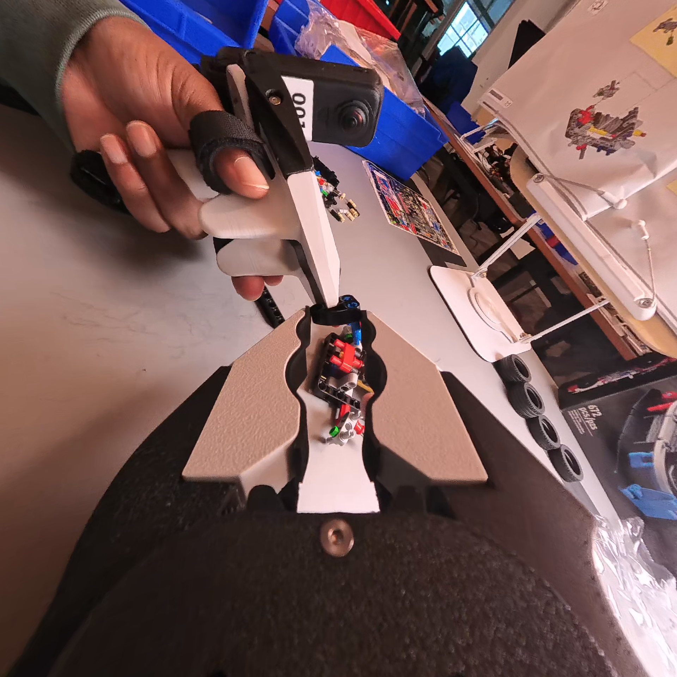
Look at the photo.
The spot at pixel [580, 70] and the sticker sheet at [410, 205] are 26.2 cm apart.
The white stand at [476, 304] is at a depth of 45.6 cm.
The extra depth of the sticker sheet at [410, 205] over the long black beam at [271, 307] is 32.6 cm.
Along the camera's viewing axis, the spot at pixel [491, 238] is 236.6 cm out.
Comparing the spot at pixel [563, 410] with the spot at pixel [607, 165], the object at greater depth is the spot at pixel [563, 410].
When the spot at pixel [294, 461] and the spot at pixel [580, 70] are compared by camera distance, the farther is the spot at pixel [580, 70].
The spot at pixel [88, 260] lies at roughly 16.5 cm from the camera.
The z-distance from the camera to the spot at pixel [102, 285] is 16.2 cm.
